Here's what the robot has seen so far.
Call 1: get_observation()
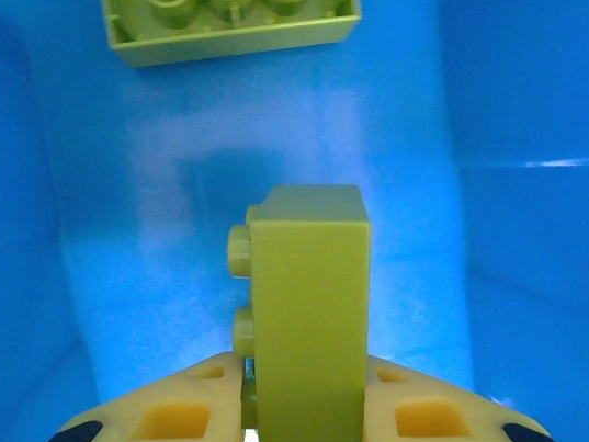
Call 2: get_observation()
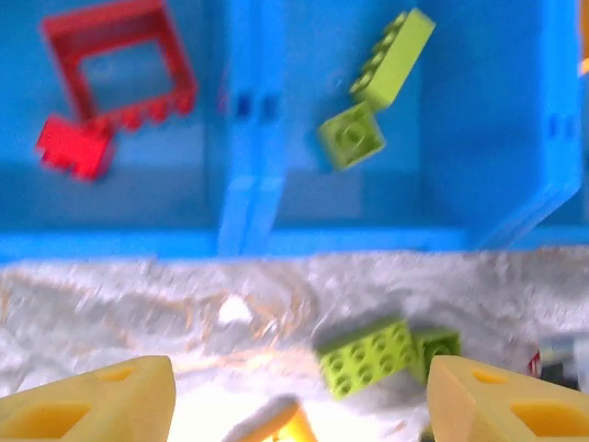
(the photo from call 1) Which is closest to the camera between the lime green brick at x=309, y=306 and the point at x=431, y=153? The lime green brick at x=309, y=306.
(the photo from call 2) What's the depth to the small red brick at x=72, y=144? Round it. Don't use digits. Nine inches.
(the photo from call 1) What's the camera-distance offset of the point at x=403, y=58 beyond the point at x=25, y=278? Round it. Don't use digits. One inch.
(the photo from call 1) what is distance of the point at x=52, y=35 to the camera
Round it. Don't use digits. Five inches.
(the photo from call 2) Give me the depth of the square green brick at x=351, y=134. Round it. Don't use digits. Eleven inches.
